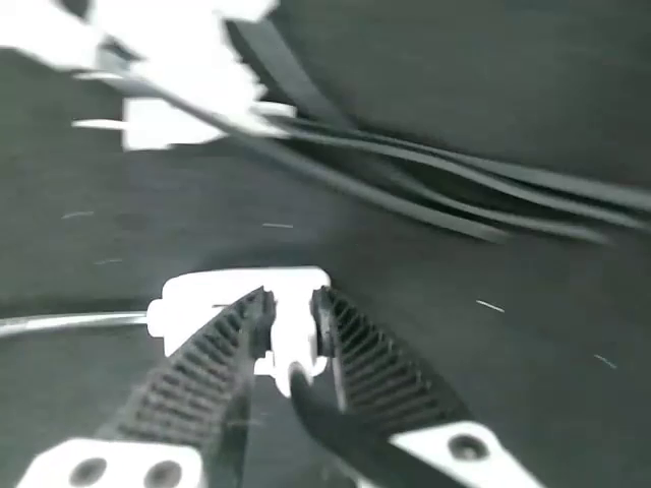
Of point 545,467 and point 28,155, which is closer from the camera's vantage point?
point 28,155

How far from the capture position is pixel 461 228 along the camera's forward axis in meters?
0.15

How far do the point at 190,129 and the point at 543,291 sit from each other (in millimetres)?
123

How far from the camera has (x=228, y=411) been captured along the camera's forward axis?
8.8cm

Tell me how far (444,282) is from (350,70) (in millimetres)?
73

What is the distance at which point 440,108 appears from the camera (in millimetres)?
136

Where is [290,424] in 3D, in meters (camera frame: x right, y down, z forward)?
(-0.011, 0.068, 0.169)

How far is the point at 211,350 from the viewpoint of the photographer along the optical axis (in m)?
0.10

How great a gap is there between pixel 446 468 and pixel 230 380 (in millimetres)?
45

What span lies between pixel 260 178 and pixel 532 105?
0.08 metres

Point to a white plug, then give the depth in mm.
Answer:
(294, 331), 123 mm

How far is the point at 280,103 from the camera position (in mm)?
135

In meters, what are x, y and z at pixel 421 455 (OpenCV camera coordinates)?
(0.017, 0.036, 0.076)

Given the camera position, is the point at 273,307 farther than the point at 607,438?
No

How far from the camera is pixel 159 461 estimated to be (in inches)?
2.92

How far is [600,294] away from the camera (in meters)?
0.15

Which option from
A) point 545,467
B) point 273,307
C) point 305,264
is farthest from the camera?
point 545,467

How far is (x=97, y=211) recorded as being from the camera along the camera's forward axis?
0.480ft
